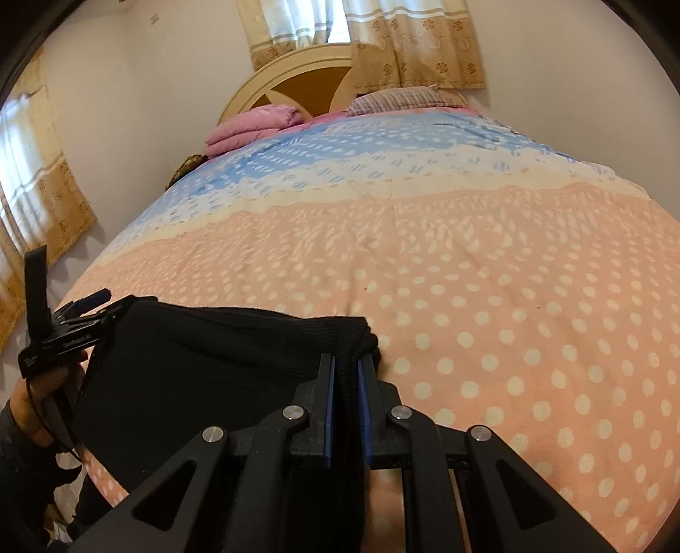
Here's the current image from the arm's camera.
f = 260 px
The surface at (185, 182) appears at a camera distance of 0.999 m.
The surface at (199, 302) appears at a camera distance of 0.238 m.
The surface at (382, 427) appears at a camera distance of 0.071 m.
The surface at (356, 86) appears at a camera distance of 1.275 m.
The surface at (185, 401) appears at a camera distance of 0.130 m.
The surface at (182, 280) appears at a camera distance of 0.293 m.
